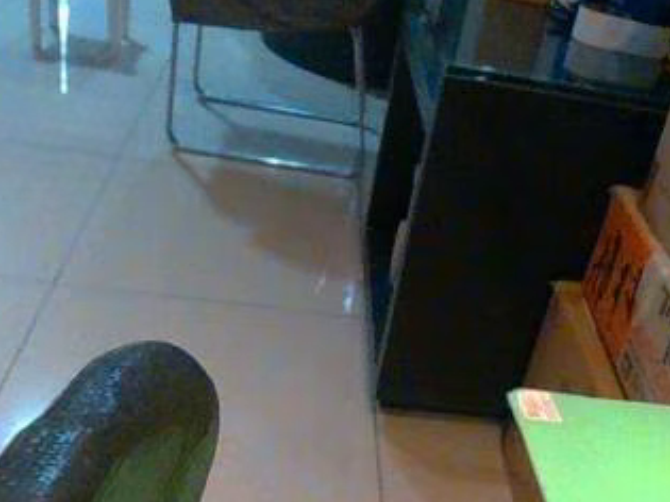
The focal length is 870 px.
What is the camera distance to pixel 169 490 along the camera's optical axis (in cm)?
9.0

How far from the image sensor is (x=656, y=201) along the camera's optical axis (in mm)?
947

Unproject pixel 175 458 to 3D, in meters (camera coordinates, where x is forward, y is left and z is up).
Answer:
(0.091, 0.017, -0.022)

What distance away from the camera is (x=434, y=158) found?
1038 mm

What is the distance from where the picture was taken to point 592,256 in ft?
3.53

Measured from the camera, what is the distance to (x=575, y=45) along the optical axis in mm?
1154

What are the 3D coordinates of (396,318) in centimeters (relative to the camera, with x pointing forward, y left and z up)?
(116.0, -8.5, -9.4)

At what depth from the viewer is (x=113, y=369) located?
3.62 inches

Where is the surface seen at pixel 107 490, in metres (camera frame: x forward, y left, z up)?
(0.073, 0.019, -0.020)

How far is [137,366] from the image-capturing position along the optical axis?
0.09 meters

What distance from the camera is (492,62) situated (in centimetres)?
102.4

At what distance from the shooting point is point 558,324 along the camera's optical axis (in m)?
1.07
